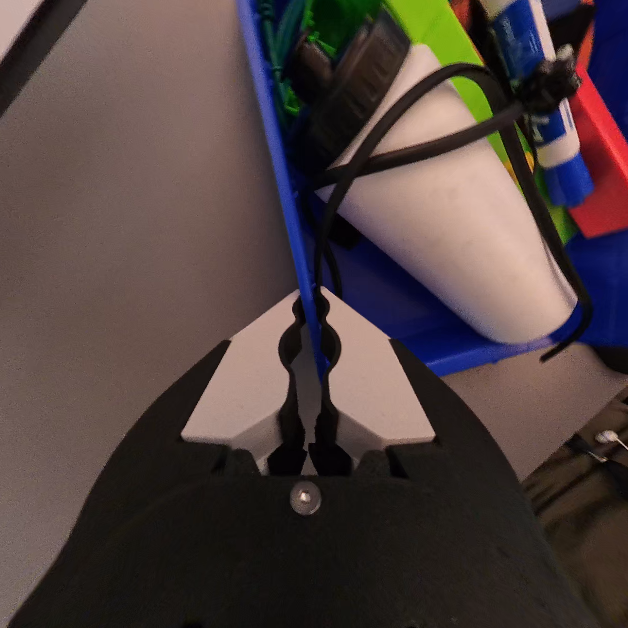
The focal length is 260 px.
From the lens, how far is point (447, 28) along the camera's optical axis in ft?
0.427

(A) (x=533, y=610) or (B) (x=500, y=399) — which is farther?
(B) (x=500, y=399)

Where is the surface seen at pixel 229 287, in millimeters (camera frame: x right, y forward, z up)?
(-68, 212, 21)

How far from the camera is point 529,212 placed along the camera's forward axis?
144mm

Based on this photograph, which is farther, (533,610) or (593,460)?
(593,460)

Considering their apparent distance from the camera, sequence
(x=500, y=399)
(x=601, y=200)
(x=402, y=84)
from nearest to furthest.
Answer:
1. (x=402, y=84)
2. (x=601, y=200)
3. (x=500, y=399)

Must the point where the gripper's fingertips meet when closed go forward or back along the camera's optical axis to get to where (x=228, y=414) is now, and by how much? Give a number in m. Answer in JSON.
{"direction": "back", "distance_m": 0.083}

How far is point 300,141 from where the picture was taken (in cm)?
12.2

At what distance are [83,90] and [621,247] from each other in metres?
0.354

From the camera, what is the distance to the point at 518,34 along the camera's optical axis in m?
0.127

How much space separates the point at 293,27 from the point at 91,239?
0.184m

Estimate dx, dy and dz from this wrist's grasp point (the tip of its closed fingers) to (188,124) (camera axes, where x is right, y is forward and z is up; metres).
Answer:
(-0.085, 0.027, 0.115)

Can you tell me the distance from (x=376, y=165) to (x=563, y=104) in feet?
0.354

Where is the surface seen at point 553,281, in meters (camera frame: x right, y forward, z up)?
(0.139, 0.153, 0.019)

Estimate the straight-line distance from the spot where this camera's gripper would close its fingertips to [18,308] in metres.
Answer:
0.216

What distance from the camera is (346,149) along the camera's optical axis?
119 millimetres

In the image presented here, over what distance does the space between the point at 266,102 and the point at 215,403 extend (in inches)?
4.51

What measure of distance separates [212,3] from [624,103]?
26.5cm

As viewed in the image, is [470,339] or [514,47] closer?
[514,47]

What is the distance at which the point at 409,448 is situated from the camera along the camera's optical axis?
0.062m

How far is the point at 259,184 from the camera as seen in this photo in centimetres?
19.6

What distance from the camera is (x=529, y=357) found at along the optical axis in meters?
0.279

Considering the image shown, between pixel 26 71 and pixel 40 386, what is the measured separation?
0.698 feet

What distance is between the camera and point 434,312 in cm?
23.0

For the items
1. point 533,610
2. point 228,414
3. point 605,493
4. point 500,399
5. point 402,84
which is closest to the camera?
point 533,610

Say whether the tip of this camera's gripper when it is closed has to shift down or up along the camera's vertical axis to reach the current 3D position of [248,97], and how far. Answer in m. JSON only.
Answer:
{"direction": "up", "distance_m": 0.134}

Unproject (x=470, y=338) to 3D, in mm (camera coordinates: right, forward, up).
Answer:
(121, 204, -19)
